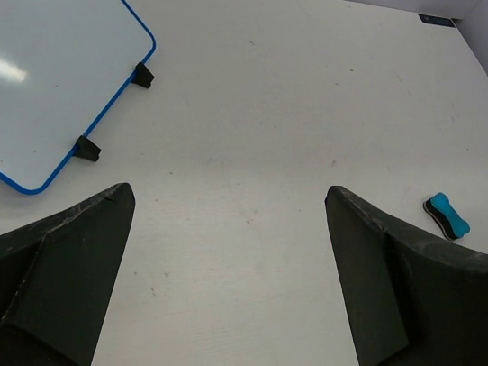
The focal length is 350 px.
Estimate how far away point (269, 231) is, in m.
0.474
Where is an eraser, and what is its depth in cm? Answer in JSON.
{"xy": [447, 215], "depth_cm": 54.7}
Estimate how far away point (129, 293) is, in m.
0.390
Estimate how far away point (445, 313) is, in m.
0.063
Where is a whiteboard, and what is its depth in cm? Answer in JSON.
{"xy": [40, 59], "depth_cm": 41.6}
